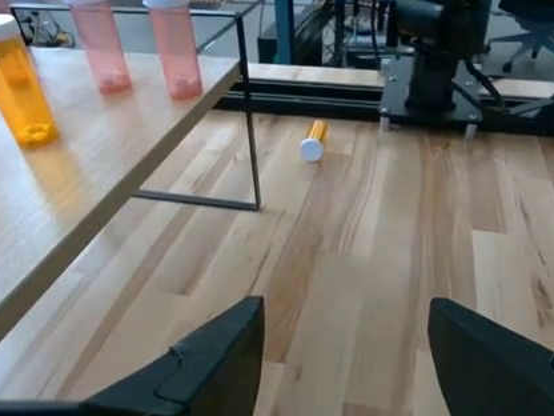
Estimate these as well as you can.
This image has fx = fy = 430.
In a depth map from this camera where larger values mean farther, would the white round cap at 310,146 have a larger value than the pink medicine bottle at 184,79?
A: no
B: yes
B: yes
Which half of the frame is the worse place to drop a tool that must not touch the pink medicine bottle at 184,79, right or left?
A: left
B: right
A: left
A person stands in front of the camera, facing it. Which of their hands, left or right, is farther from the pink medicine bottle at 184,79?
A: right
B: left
B: left
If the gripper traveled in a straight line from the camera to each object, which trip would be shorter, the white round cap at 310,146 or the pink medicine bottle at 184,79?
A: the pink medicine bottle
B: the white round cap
A: the pink medicine bottle
